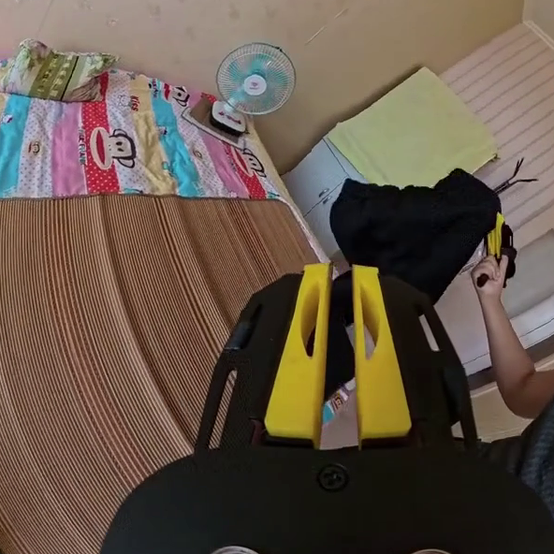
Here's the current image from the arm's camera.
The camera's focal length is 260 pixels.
Q: Quick one: pixel (138, 330) nearer the lens than pixel (473, 94)?
A: Yes
Q: depth of pixel (429, 49)
Roughly is fine.
A: 1.3 metres
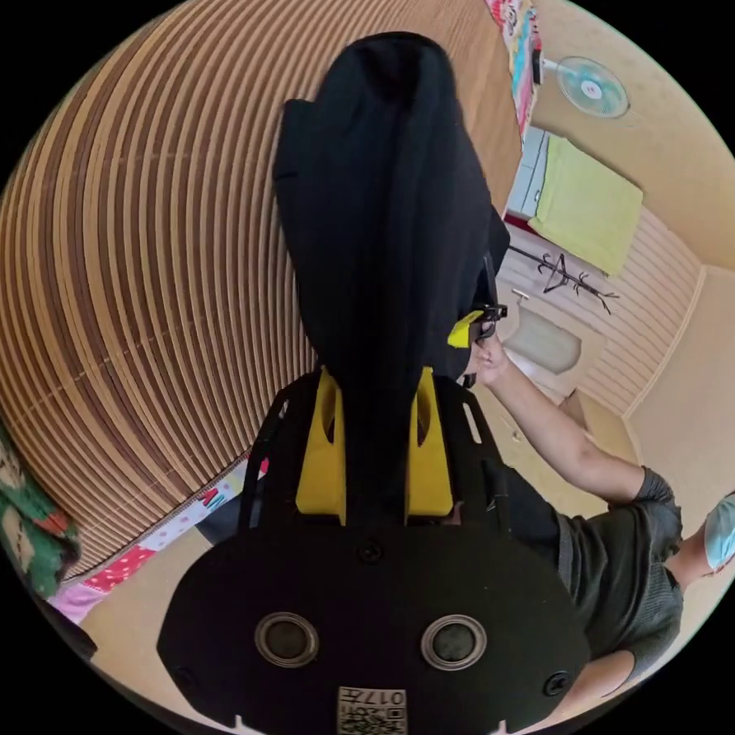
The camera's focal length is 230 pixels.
Q: Quick one: pixel (213, 468) nearer the lens than pixel (573, 273)?
A: Yes
Q: depth of pixel (175, 409)
Roughly is fine.
A: 0.2 metres
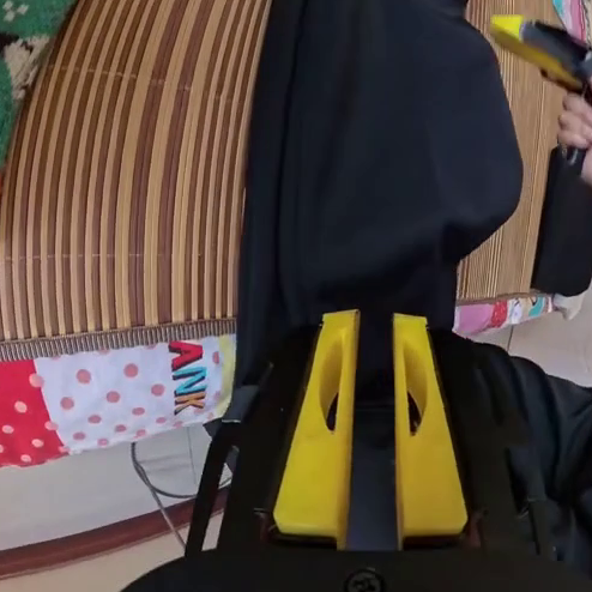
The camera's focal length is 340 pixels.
Q: depth of pixel (228, 59)
Roughly is fine.
A: 0.3 metres
